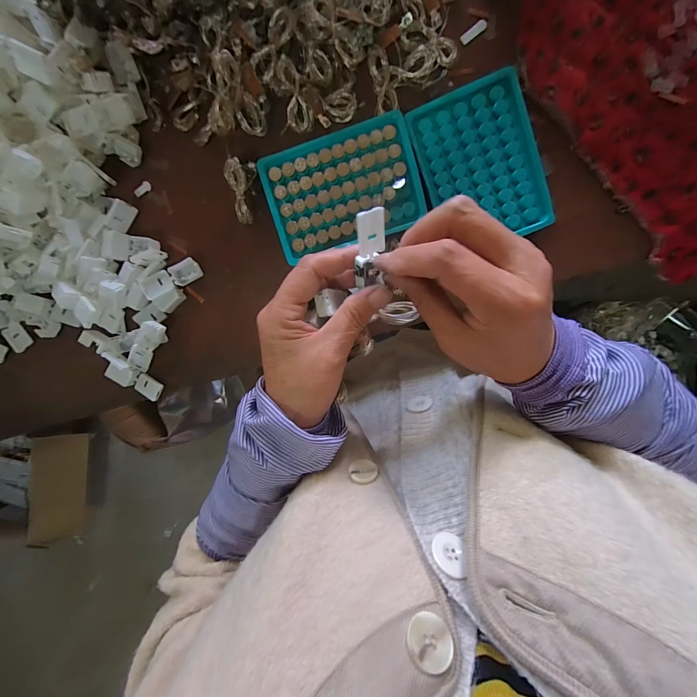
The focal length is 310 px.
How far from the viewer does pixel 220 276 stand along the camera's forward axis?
31.2cm

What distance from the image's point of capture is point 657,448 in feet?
0.748

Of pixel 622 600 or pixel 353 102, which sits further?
pixel 353 102

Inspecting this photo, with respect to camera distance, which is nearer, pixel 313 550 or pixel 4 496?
pixel 313 550

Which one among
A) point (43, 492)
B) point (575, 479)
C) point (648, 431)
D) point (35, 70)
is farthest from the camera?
point (43, 492)

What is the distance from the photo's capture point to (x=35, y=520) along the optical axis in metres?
1.088

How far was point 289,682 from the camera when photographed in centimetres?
15.2

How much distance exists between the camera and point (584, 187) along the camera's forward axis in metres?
0.283

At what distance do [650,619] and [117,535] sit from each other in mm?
1823

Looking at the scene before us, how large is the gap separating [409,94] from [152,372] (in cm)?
35.9

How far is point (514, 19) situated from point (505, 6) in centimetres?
1.2

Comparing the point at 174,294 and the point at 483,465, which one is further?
the point at 174,294

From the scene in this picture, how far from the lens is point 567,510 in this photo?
17.8cm

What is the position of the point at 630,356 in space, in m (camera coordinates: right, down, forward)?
(0.196, 0.005, 0.218)

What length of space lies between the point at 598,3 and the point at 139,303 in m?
0.478

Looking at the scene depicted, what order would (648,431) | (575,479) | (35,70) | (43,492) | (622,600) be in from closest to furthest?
(622,600), (575,479), (648,431), (35,70), (43,492)

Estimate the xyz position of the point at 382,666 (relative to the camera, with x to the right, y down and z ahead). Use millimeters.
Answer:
(16, 152, 150)

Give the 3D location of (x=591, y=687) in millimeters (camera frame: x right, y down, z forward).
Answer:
(102, 143, 132)

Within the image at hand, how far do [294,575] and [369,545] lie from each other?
48 mm

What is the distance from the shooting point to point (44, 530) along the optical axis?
1123 mm

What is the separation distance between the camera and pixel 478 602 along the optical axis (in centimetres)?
16.2

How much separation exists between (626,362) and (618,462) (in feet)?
0.228

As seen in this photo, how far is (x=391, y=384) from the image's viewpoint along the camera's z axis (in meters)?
0.349
